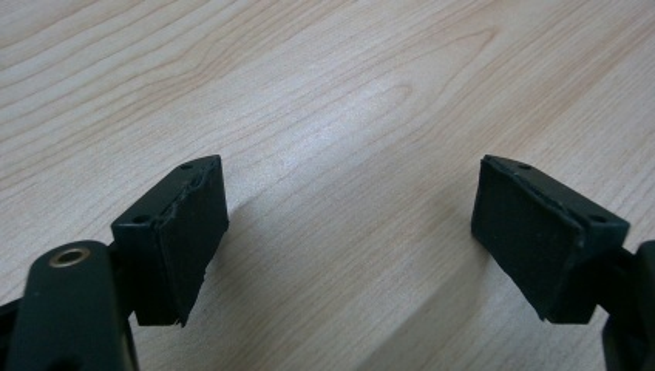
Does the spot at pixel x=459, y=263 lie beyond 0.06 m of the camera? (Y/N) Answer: Y
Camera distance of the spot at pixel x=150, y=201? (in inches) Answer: Around 2.8 in
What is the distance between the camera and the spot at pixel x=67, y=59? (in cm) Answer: Around 13.1 cm
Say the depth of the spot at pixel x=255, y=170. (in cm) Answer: Around 11.7 cm
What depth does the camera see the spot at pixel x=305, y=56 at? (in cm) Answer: Around 13.2 cm
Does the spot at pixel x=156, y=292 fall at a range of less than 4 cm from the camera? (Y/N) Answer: N
